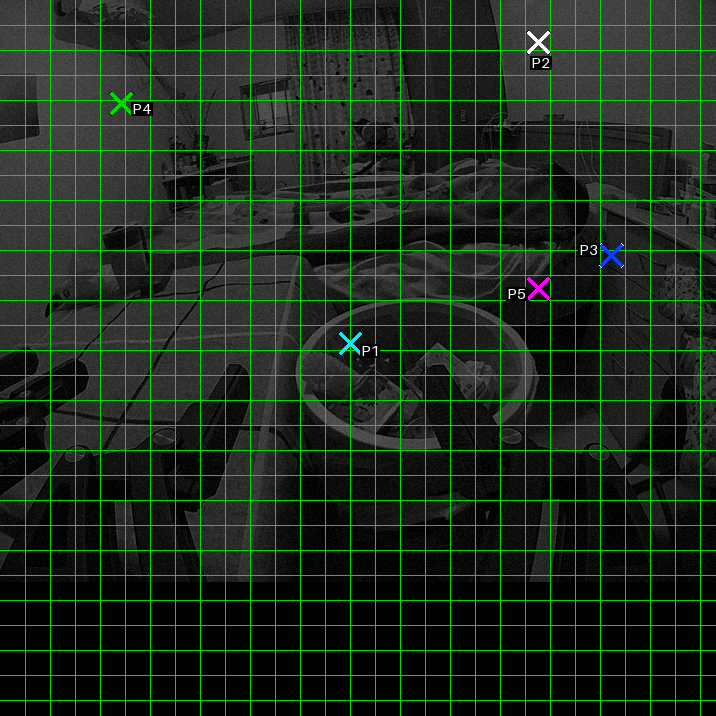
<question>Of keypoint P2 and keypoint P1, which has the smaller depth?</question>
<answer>Keypoint P1.</answer>
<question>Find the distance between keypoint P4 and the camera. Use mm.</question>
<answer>1598 mm.</answer>
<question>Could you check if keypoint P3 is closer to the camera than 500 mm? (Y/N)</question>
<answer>N.</answer>
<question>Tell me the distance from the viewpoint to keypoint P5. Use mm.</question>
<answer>751 mm.</answer>
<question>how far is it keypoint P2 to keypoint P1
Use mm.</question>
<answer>1955 mm.</answer>
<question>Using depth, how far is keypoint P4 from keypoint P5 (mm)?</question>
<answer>2642 mm.</answer>
